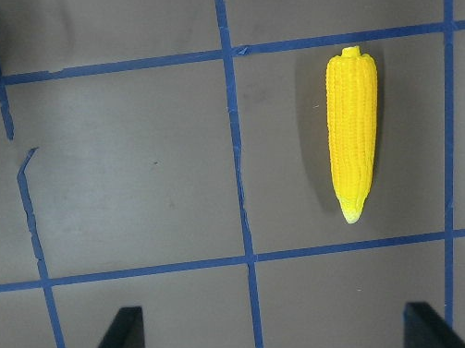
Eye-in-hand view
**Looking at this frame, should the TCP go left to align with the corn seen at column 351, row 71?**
no

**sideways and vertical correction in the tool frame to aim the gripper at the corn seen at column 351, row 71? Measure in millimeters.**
95 millimeters right, 117 millimeters up

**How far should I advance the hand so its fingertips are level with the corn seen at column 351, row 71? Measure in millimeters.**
273 millimeters

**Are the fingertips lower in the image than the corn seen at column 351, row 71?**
yes

